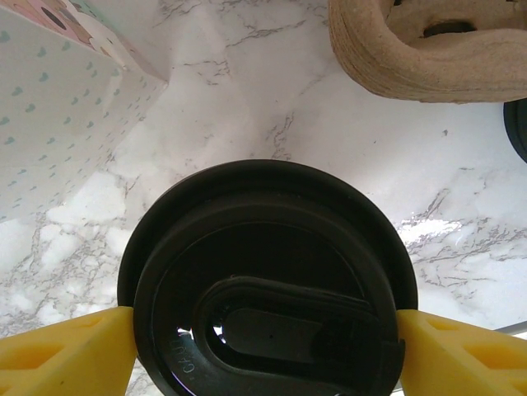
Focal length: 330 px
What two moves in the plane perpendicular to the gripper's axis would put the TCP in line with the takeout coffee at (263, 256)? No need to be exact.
left: 0 cm / up: 2 cm
